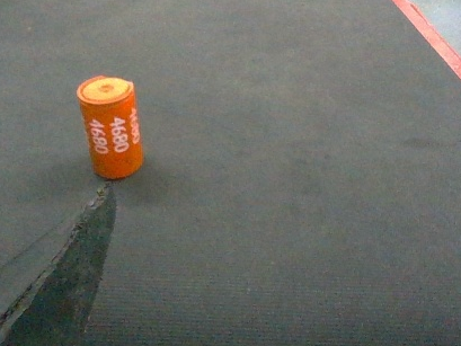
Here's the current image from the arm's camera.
1. I want to know how far the orange cap is from the camera. I need it in cm. Just the number.
36.4
2. Longest side of the orange cap — how long? I need it in cm. Just the number.
8.9
3. What does the orange cap measure across? I need it in cm. Just the number.
4.2
